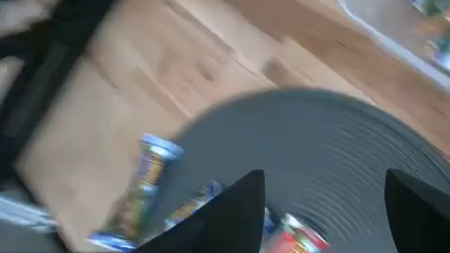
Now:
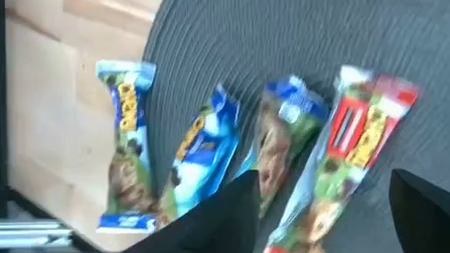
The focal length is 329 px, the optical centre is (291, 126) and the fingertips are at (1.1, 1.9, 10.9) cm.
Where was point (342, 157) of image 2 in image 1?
out of view
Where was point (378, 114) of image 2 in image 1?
[301, 247]
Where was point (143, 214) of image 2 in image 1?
[125, 239]
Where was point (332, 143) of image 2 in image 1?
out of view
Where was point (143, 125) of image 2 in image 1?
[157, 185]
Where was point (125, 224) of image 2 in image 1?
[109, 242]
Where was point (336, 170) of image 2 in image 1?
out of view
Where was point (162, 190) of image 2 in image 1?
[146, 230]
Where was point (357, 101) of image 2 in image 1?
[291, 236]
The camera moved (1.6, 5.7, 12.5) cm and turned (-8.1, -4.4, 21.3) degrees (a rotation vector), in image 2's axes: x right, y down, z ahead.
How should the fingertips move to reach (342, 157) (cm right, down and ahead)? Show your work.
Same point in image 1: out of view, so can't triangulate
Depth by eye ≈ 16.9 cm
Right of the camera = (x - centre x) × depth / focal length = (342 - 291) × 16.9 / 329 = 2.6 cm
Down from the camera = (y - centre y) × depth / focal length = (157 - 126) × 16.9 / 329 = 1.6 cm
Offset = (right, down, depth) - fingertips = (2.6, 1.6, 16.9) - (1.1, 1.9, 10.9) = (1.5, -0.3, 6.0) cm
Between the fingers? no
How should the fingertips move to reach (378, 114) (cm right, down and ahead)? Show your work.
Same point in image 1: (301, 247)
Lens distortion: small
With the camera's turn undone = (301, 247) rotated by (8.1, 4.4, -21.3) degrees = (359, 182)
Parallax in y = 182 - 114 = 68 px
Pixels from centre = 182 - 126 = 56 px
Depth = (focal length × move down - pixels from centre × move ahead) / parallax = (329 × 5.7 - 56 × 12.5) / 68 = (1875.3 - 700) / 68 = 1175.3 / 68 = 17.3 cm
Right of the camera = (x - centre x) × depth / focal length = (378 - 291) × 17.3 / 329 = 4.6 cm
Down from the camera = (y - centre y) × depth / focal length = (114 - 126) × 17.3 / 329 = -0.6 cm
Offset = (right, down, depth) - fingertips = (4.6, -0.6, 17.3) - (1.1, 1.9, 10.9) = (3.5, -2.5, 6.4) cm
Between the fingers? no
